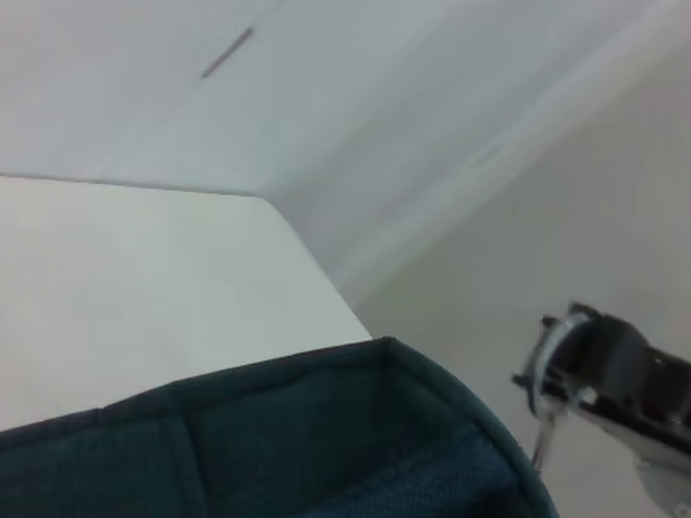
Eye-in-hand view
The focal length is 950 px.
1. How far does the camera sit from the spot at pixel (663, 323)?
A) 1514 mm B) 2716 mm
A
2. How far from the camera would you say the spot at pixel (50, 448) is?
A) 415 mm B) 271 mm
A
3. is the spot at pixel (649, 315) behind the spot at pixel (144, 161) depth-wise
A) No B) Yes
B
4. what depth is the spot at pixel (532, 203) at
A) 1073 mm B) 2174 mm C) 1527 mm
C
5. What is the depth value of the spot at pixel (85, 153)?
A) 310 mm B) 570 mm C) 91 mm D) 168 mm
B
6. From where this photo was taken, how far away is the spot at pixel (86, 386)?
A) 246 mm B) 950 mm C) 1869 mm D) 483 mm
D
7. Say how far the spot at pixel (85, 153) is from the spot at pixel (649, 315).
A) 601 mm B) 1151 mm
B
